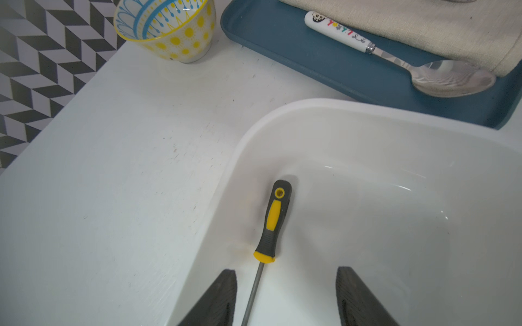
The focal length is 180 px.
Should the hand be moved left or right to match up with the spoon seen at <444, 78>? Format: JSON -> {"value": "right"}
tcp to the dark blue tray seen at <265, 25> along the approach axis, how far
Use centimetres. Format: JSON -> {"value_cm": 22.0}
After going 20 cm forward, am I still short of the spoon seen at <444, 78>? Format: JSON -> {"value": false}
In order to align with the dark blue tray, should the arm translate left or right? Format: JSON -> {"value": "left"}
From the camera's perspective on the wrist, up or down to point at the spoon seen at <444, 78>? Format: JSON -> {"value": "up"}
